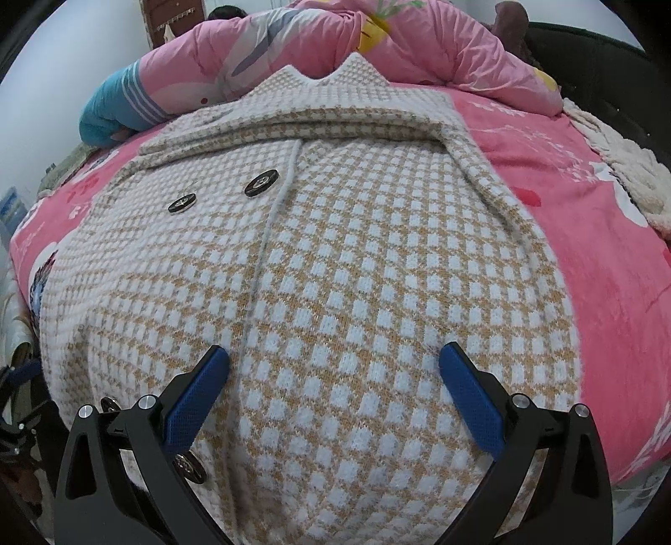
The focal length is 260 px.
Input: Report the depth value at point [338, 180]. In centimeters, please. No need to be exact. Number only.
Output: 18
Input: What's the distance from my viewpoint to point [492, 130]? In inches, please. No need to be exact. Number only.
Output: 10
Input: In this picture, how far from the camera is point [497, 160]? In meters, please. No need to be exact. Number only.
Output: 0.20
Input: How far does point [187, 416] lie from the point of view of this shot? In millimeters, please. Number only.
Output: 67
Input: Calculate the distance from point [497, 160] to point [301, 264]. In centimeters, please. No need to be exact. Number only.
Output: 22
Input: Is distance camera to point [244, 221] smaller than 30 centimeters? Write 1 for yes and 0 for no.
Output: 1
